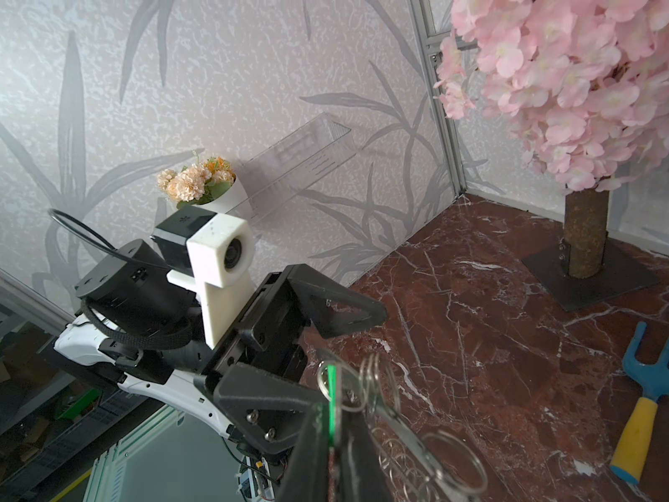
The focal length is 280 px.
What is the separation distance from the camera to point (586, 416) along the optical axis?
0.400 metres

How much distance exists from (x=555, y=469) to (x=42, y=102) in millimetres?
946

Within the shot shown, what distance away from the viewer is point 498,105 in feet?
1.003

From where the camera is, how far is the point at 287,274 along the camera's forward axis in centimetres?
23.0

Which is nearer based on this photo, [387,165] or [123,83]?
[123,83]

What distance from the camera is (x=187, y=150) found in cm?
59.0

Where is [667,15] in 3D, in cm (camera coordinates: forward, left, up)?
(22.5, -26.2, 17.2)

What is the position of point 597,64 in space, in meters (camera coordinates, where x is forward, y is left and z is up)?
(0.240, -0.221, 0.146)

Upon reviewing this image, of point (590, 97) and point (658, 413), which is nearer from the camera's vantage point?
point (590, 97)

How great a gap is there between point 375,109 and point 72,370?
0.749m

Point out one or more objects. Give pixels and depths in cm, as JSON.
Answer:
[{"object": "blue-and-yellow toy fork", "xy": [656, 383], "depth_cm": 38.3}]

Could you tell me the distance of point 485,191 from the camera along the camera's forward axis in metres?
0.821

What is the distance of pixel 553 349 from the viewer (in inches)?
18.64

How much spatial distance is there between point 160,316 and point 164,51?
0.515 m

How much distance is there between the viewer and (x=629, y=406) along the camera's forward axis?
387 mm

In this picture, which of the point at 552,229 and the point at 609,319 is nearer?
the point at 609,319

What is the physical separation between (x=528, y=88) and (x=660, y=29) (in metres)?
0.092

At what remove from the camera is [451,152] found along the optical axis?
2.727 ft
